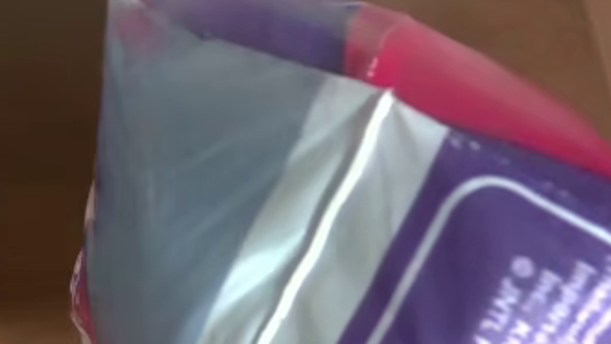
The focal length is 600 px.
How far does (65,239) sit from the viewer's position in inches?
8.60

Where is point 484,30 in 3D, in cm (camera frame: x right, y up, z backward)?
(14.7, 11.6, -52.9)

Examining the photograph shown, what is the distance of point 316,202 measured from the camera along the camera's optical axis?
69 mm

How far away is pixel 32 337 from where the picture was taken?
0.654 ft

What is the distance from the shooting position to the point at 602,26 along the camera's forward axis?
74.1 cm

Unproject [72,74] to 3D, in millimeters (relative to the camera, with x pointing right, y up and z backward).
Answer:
(-94, 39, -239)

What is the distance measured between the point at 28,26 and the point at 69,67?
21mm

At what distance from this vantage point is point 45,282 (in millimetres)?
208

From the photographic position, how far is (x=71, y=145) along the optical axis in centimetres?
23.0

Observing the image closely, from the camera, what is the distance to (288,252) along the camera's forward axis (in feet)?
0.226

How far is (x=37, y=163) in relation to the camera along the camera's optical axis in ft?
0.717

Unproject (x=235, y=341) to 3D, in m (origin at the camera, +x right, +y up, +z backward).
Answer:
(-0.008, -0.019, -0.067)

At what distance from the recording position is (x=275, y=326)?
0.067 metres

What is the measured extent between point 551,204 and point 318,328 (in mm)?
27
